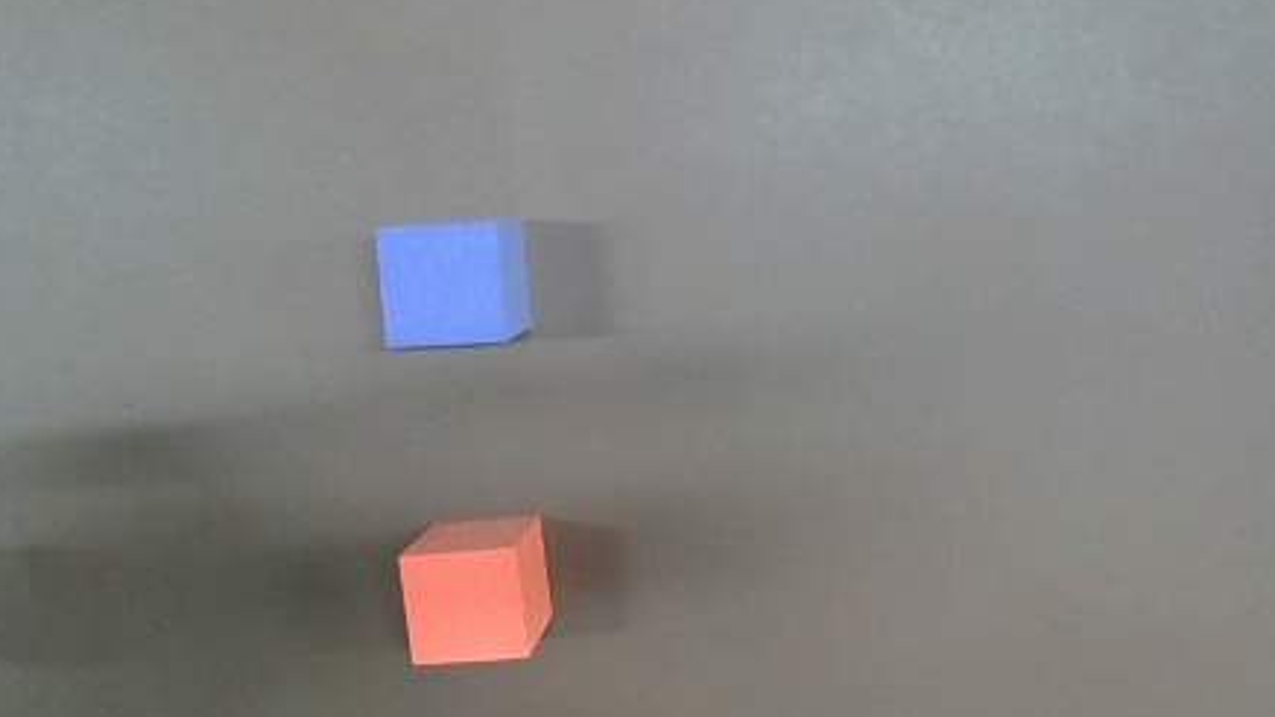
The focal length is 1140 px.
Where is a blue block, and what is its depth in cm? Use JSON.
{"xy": [457, 291], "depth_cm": 55.8}
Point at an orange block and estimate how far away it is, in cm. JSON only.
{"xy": [475, 583], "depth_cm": 58.5}
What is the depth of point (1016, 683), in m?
0.65
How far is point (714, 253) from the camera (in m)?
0.61
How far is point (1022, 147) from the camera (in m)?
0.60
